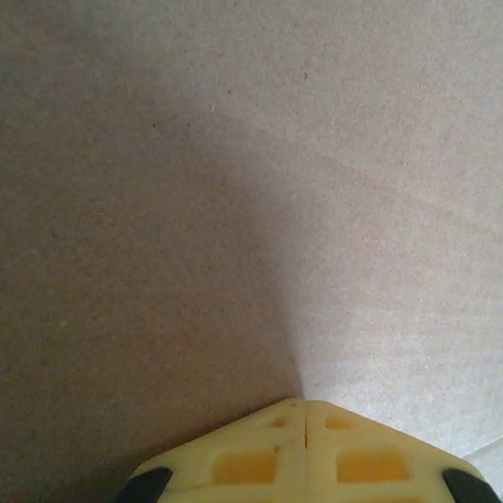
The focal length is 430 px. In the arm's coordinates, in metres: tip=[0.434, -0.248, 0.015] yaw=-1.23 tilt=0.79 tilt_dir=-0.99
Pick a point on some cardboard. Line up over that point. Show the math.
Cardboard: pixel (227, 208)
Going straight down, the gripper lands at: (291, 416)
Gap right in the image ≈ -0.015 m
Gap up in the image ≈ 0.048 m
Image right, in the arm's axes = (cos(yaw), sin(yaw)) = (cos(-1.23), sin(-1.23)) = (0.334, -0.942)
Image up, in the arm's axes = (-sin(yaw), cos(yaw)) = (0.942, 0.334)
Move = gap right × image right + gap up × image up = -0.015 × (0.334, -0.942) + 0.048 × (0.942, 0.334) = (0.040, 0.030) m
Goal = tip + move = (0.434, -0.248) + (0.040, 0.030) = (0.474, -0.218) m
Length of the move = √(0.040² + 0.030²) = 0.050 m
Lined up before moving (within 0.02 m)? 0.050 ≥ 0.02, so no
